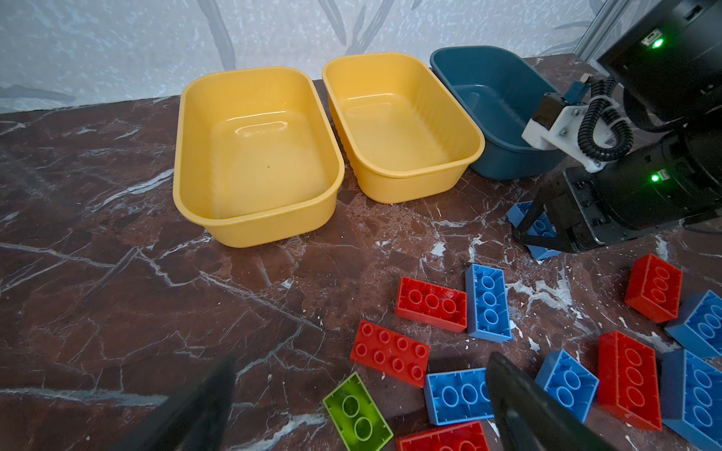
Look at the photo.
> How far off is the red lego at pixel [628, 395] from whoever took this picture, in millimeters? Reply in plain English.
From the lens, the red lego at pixel [628, 395] is about 211 millimeters away.
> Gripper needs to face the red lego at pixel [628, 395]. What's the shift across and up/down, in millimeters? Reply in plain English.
Getting the TCP in line with the red lego at pixel [628, 395] takes 226 millimeters right and 127 millimeters down.
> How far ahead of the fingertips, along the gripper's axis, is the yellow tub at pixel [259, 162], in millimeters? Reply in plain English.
Depth-wise, along the approach, the yellow tub at pixel [259, 162] lies in front of the fingers by 284 millimeters.
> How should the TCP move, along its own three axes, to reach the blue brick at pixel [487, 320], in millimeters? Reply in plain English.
The TCP reaches the blue brick at pixel [487, 320] after a tool-frame translation of 122 millimeters right, 94 millimeters down and 112 millimeters forward.
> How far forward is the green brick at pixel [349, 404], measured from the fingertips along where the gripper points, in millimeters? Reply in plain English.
The fingertips would draw level with the green brick at pixel [349, 404] after a forward move of 56 millimeters.
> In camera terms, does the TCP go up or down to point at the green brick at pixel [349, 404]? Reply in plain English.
In the wrist camera frame, the gripper points at the green brick at pixel [349, 404] by going down.
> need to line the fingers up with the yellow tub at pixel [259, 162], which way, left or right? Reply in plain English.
Relative to my fingers, the yellow tub at pixel [259, 162] is on my left.
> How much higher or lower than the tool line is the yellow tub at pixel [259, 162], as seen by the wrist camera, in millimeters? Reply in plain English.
In the wrist view, the vertical jog that puts the tool tip in line with the yellow tub at pixel [259, 162] is 4 millimeters up.
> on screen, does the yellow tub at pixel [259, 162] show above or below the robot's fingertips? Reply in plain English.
In the photo, the yellow tub at pixel [259, 162] is above the robot's fingertips.
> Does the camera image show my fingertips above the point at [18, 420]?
Yes.
